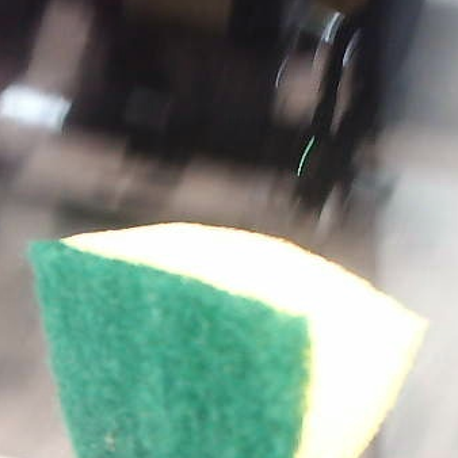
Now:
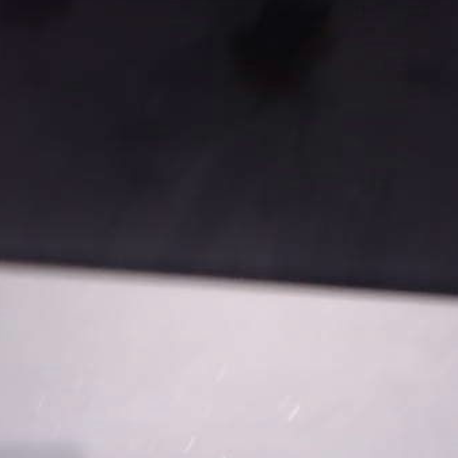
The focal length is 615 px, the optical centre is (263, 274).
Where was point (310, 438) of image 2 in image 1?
out of view
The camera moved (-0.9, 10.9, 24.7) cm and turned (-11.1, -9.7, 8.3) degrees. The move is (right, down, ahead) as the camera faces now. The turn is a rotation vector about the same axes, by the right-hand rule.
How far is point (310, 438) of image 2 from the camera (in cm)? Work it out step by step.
Same point in image 1: out of view, so can't triangulate
Depth by eye ≈ 34.6 cm
